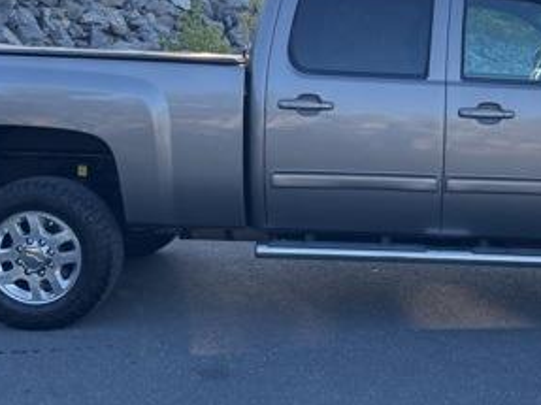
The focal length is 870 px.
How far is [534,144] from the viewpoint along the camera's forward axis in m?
4.73

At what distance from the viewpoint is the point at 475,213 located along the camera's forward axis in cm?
492

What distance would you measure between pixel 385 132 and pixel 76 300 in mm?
1989

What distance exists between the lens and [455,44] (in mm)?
4866

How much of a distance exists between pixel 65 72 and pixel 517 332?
117 inches

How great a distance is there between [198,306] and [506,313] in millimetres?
1909

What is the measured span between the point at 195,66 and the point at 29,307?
1654mm

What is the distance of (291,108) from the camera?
192 inches

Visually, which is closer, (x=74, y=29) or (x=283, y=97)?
(x=283, y=97)

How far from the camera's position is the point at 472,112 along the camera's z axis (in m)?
4.75

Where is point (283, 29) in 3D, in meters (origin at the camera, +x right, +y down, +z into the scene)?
(0.08, -1.00, 5.01)

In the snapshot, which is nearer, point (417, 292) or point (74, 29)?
point (417, 292)

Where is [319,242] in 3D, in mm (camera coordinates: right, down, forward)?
(295, 233, 5217)

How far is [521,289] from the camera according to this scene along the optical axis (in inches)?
229

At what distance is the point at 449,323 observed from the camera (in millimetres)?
5166

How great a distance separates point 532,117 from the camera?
472 centimetres

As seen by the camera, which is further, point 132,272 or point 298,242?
point 132,272

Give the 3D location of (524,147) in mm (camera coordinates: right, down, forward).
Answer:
(1415, -300, 4744)

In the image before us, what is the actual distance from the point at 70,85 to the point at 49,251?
3.14ft

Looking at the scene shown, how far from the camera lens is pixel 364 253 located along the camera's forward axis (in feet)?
16.2

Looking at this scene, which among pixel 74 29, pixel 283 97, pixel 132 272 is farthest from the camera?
pixel 74 29

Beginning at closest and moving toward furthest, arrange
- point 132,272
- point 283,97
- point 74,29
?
point 283,97, point 132,272, point 74,29

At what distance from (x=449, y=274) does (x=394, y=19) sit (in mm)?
2060
